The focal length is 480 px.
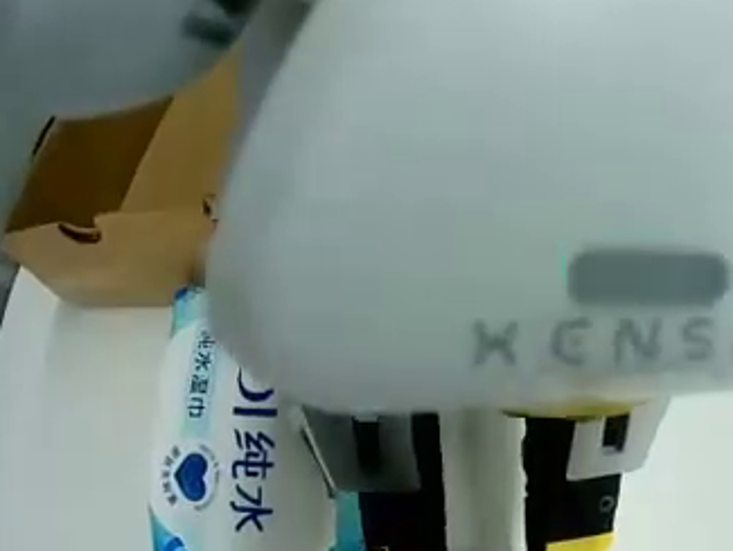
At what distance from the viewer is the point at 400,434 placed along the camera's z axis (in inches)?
4.10

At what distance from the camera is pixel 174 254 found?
0.199 metres

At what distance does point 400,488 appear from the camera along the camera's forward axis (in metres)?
0.108

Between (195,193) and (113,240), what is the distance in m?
0.107

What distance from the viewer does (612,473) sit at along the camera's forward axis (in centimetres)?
9.8

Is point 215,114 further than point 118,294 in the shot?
Yes

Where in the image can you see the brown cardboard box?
[111,208]

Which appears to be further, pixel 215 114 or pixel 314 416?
pixel 215 114

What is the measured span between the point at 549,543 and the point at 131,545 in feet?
0.716

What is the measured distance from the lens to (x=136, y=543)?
0.675ft

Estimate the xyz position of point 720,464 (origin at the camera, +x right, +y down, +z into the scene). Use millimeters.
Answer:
(165, 88, 166)

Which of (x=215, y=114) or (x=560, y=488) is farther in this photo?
(x=215, y=114)

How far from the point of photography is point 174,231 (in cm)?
18.4

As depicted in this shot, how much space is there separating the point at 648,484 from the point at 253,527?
17.0cm

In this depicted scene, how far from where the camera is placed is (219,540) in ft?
0.445

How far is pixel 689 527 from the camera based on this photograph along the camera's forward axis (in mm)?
157

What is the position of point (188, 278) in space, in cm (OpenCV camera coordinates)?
(-8.8, -0.1, 22.1)

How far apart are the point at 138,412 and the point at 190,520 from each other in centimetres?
11.8
